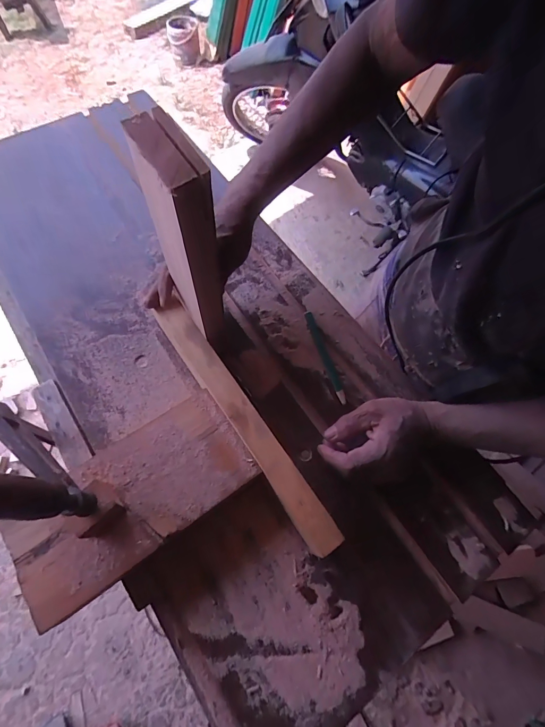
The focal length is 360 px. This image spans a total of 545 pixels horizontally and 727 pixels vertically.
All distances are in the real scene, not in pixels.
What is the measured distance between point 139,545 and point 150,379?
0.207 m

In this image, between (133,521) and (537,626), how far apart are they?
1.257 meters

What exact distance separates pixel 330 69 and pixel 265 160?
0.108 meters

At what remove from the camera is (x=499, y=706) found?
3.174 ft

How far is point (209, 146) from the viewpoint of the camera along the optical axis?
198.6 cm

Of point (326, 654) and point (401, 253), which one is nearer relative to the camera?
point (326, 654)

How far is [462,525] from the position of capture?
426 millimetres

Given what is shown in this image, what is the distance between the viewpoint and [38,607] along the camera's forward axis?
332 mm

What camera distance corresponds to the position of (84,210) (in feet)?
1.954

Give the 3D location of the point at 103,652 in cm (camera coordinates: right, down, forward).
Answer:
(-47.7, 81.6, 101.7)

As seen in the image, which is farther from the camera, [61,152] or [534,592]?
[534,592]

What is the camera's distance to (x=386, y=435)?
0.391 meters

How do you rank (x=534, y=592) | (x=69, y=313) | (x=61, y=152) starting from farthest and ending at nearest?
(x=534, y=592)
(x=61, y=152)
(x=69, y=313)

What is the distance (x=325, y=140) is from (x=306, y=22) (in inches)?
37.25

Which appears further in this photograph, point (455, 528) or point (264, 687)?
point (455, 528)

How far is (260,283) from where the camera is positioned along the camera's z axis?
0.552 meters

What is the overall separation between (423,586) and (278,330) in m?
0.357

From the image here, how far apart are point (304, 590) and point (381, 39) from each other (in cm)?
56.2

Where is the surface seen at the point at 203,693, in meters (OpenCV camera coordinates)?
(-0.071, 0.340, 0.371)

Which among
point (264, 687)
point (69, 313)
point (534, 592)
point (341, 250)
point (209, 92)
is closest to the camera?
point (264, 687)

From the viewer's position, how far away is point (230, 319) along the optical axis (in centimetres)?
53.1

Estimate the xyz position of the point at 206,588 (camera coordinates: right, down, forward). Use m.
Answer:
(-0.070, 0.239, 0.382)

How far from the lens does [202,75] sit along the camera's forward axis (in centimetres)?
228.1
